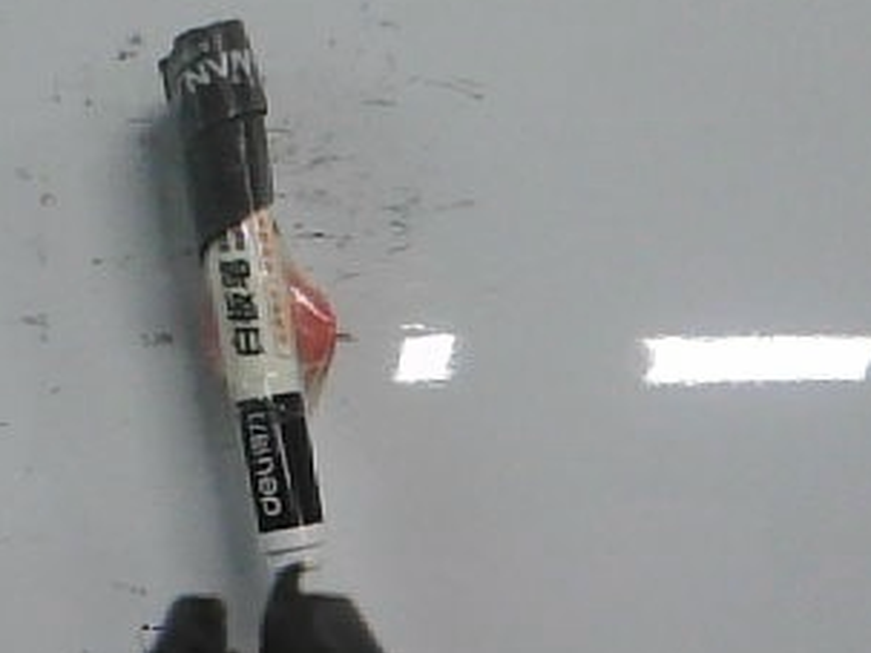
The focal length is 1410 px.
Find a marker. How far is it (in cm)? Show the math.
Location: (214, 81)
Edge pixels: (201, 29), (312, 561)
Apparent span = sqrt((312 - 201)**2 + (561 - 29)**2) = 543 px
Actual span ~ 11.4 cm
Depth = focal length * actual span / apparent span = 1410 * 11.4 / 543 = 29.6 cm
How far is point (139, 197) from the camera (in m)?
0.322
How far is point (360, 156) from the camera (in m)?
0.320
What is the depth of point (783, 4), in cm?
32.1
